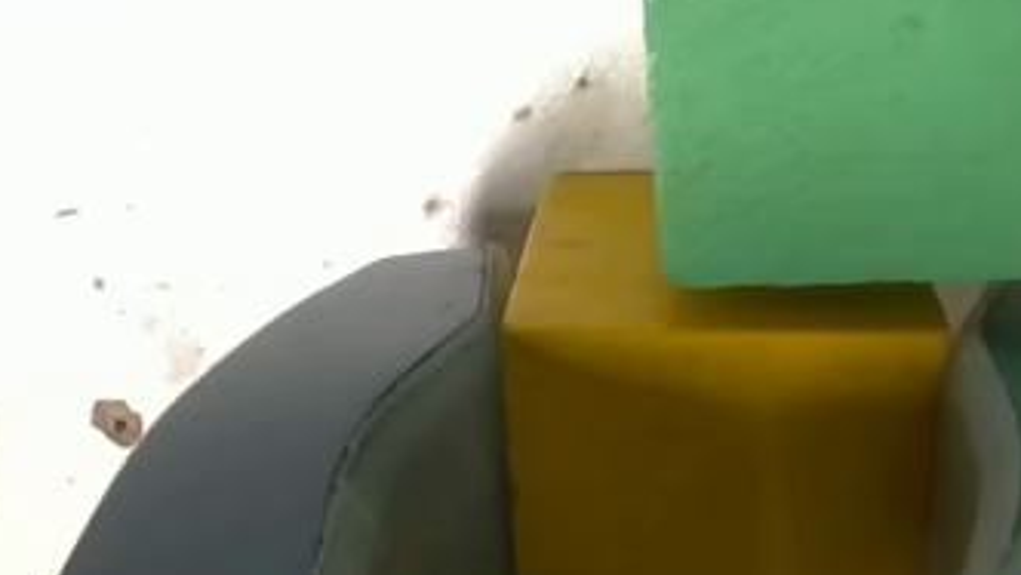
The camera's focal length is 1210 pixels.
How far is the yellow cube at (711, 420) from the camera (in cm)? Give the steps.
Actual span ≈ 3.7 cm
Endpoints: (506, 407), (932, 434)
Span in pixels = √((932 − 506)² + (434 − 407)²) = 427 px
Depth = focal length × actual span ÷ span in pixels = 1210 × 3.7 ÷ 427 = 10.5 cm
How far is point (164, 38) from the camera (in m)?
0.144
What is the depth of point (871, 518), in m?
0.108
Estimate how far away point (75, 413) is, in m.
0.175
